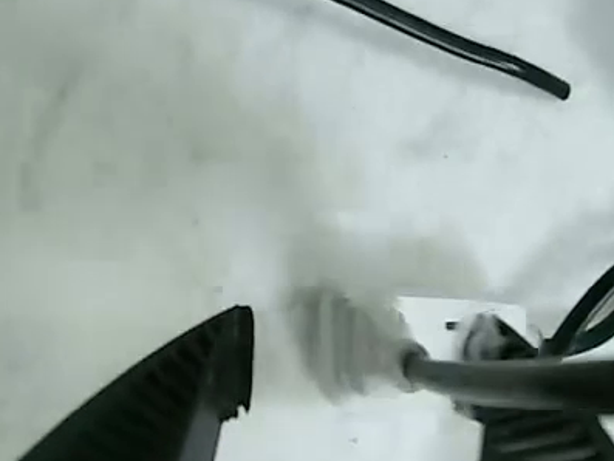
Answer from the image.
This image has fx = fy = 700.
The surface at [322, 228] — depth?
About 7.2 in from the camera.
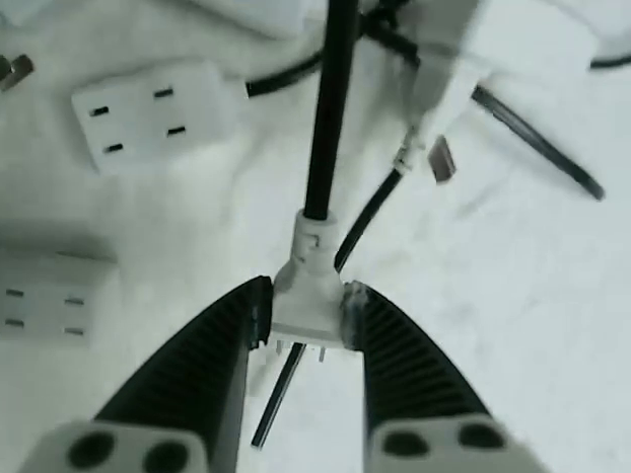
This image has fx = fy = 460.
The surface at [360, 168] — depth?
About 7.1 in from the camera.
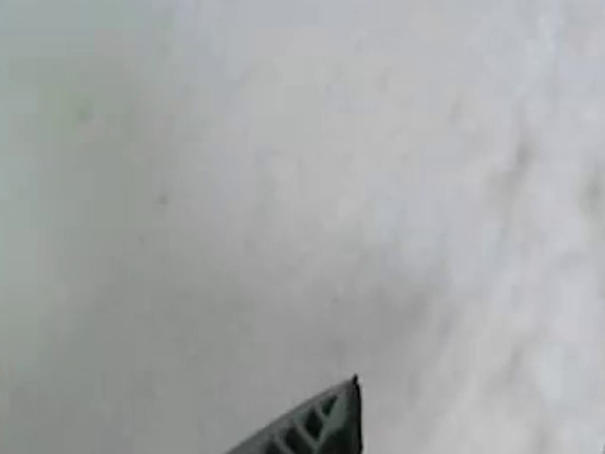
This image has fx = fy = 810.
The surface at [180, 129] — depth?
About 7.5 in from the camera.
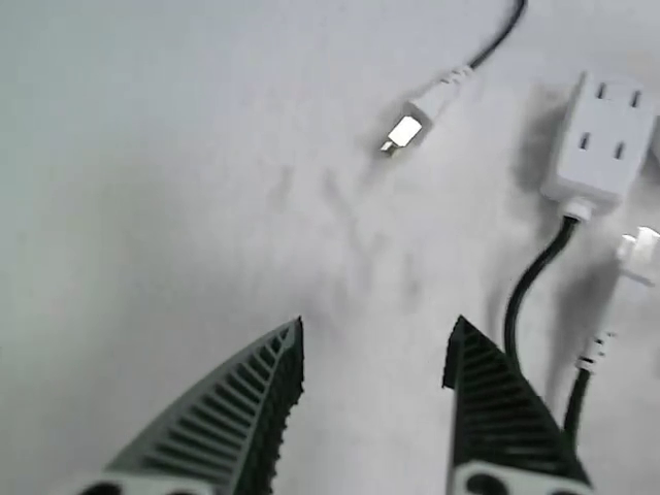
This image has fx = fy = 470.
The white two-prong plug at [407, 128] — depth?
About 6.4 in from the camera.
